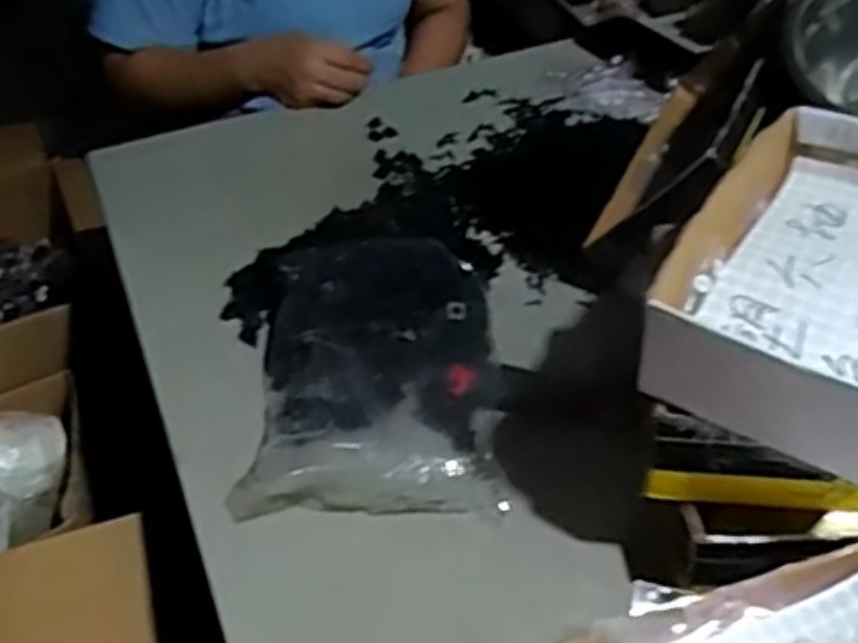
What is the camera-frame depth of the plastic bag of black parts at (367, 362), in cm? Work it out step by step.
Opposite edges: (377, 237), (377, 515)
Real span across the view ≈ 20.8 cm
Span in the image = 515 − 237 = 278 px
Focal length ≈ 960 px
Depth = focal length × real span / span in the image = 960 × 20.8 / 278 = 71.8 cm
